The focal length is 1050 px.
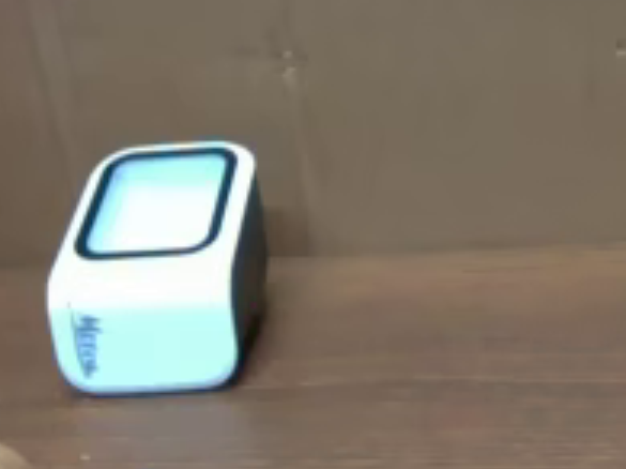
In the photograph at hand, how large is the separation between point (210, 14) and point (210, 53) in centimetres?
2.3

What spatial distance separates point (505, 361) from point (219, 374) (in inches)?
5.47

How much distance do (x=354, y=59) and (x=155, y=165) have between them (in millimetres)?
131

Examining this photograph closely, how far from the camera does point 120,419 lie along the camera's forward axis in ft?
1.68

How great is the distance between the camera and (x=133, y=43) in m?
0.65

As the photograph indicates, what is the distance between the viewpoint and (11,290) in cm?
68.3

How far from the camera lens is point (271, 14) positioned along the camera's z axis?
61.9cm

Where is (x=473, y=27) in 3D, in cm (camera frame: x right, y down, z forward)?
(9.3, -11.8, 59.4)

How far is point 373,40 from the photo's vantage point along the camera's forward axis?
2.003ft

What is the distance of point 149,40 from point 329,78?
107mm

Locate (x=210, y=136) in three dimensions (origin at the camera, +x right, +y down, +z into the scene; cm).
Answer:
(-5.9, -5.9, 65.9)

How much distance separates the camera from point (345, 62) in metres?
0.62

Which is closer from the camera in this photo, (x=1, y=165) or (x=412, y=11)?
(x=412, y=11)

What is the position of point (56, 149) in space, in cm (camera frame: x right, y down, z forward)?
(-15.4, -5.1, 68.6)

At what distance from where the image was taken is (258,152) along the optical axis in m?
0.66

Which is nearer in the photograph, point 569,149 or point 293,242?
point 569,149

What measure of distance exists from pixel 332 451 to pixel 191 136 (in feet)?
0.88

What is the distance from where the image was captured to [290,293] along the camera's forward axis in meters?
0.62

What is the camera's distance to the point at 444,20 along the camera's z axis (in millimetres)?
596

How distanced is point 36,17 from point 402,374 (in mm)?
315
